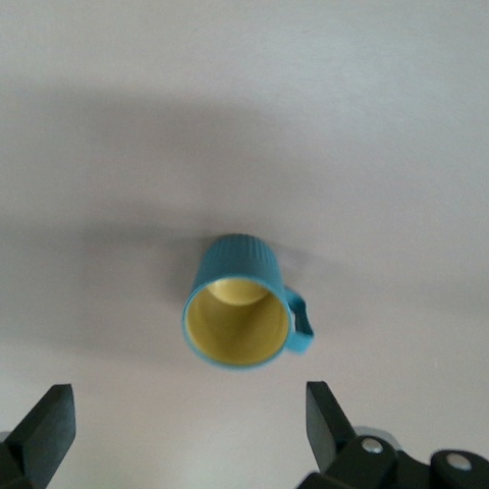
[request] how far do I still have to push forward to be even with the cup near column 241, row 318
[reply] About 20.1 cm.
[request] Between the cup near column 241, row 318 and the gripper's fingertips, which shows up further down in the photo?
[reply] In the photo, the gripper's fingertips appear further down.
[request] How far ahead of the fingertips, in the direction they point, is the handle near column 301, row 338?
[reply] The handle near column 301, row 338: 15.9 cm.
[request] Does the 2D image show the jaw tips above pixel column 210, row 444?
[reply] Yes.
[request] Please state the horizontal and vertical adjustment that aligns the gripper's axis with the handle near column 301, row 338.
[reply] It's 8.2 cm right and 3.6 cm down in the gripper's frame.
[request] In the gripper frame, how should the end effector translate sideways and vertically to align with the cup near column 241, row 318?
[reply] In the end effector's frame, pointing the fingers straight at the cup near column 241, row 318 calls for a shift of 3.6 cm right and 3.1 cm down.
